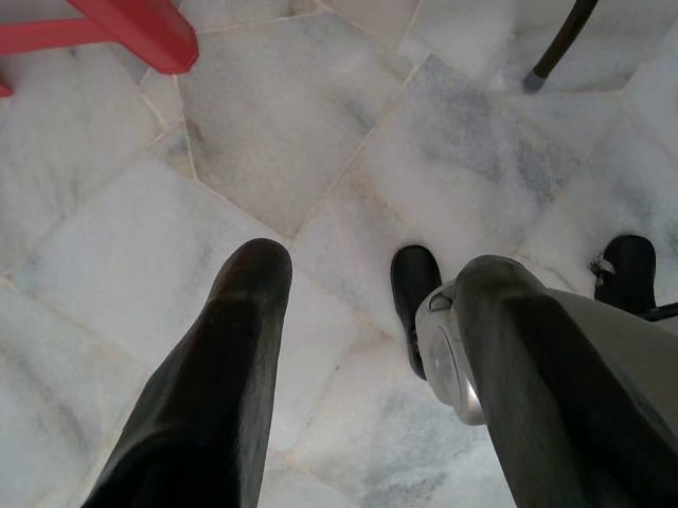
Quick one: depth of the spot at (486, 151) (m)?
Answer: ~0.614 metres
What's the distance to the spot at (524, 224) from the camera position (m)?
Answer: ~0.618 metres
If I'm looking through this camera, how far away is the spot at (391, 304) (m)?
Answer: ~0.634 metres
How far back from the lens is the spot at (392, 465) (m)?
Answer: ~0.647 metres
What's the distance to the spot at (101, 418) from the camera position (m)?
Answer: ~0.677 metres
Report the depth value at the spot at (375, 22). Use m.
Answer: ~0.612 metres
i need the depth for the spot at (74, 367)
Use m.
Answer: ~0.674 metres
